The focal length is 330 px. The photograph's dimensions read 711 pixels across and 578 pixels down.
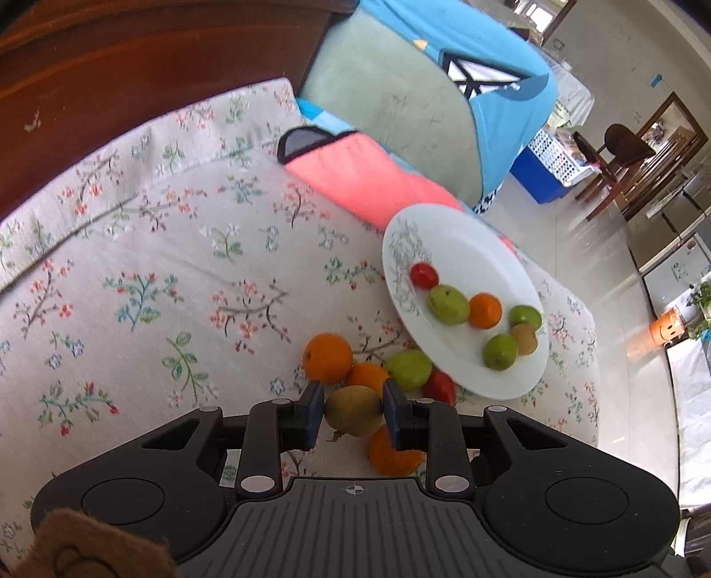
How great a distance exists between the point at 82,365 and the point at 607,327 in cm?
173.6

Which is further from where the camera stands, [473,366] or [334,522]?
[473,366]

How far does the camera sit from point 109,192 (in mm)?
190

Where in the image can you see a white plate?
(449, 236)

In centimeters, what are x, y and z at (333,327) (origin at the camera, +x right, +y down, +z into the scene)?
(-1.5, 1.4, 22.7)

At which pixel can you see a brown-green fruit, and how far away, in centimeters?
(353, 409), 13.8 centimeters

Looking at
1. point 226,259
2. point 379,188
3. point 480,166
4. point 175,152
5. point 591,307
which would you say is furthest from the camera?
point 591,307

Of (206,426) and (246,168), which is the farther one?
(246,168)

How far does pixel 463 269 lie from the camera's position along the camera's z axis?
1.028 ft

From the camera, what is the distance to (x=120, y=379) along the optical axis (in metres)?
0.150

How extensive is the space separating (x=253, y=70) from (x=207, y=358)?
31.9 cm

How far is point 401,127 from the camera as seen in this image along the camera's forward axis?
406 mm

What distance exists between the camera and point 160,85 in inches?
7.89

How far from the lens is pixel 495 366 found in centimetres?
25.3

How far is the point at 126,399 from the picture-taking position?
14.6 cm

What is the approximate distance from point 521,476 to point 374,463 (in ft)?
0.426

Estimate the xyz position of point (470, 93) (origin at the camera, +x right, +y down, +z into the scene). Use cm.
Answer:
(14.1, -26.3, 32.9)

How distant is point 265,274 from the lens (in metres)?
0.226

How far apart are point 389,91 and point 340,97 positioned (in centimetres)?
7.5
